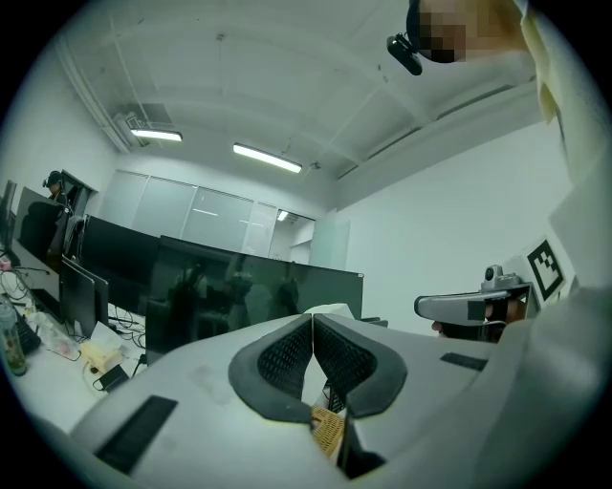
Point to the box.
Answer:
(327, 433)

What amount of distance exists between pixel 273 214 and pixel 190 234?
1.609 metres

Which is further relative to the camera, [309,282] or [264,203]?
[264,203]

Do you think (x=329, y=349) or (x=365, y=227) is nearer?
(x=329, y=349)

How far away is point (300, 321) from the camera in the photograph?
9.5 cm

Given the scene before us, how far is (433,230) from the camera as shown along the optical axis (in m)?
1.200

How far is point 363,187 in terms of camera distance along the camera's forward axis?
247.0 cm

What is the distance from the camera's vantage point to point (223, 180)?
2422mm

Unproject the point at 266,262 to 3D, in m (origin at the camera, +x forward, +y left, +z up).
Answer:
(0.356, 0.106, -0.046)

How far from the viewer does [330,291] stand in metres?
0.420

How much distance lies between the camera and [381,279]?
165.8 cm

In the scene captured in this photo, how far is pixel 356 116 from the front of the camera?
1782mm

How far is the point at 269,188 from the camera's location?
2800 mm

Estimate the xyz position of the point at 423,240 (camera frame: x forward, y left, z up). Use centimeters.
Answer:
(129.1, -121.4, 3.9)

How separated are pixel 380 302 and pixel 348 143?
2.747 m

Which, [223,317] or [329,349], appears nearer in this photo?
[329,349]

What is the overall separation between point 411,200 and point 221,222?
2.994m

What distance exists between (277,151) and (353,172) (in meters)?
1.688
